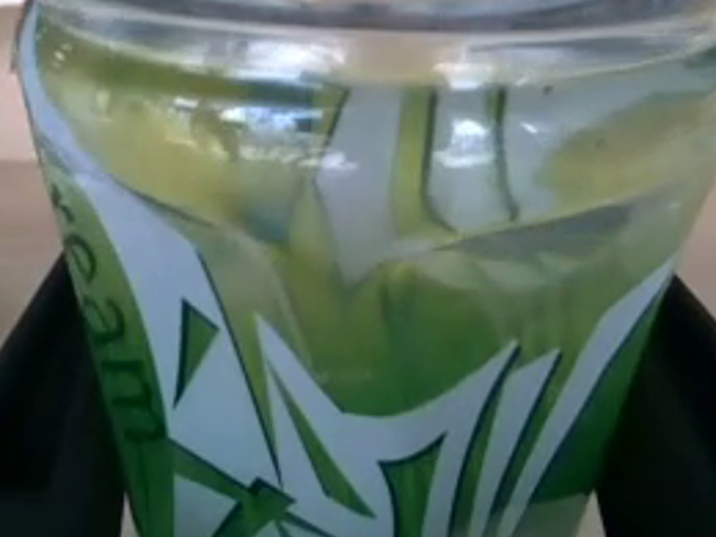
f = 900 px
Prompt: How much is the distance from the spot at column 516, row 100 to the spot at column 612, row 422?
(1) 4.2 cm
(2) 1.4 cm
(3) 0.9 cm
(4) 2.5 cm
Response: (1)

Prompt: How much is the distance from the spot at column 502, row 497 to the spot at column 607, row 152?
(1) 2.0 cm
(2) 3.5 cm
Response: (2)

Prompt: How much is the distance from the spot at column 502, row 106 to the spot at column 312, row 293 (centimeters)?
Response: 2.1 cm

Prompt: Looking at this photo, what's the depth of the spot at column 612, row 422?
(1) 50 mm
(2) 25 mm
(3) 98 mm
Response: (3)

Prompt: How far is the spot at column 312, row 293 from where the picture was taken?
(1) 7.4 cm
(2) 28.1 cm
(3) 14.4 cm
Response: (1)

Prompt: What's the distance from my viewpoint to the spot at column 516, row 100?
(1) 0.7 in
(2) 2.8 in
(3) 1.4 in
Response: (2)

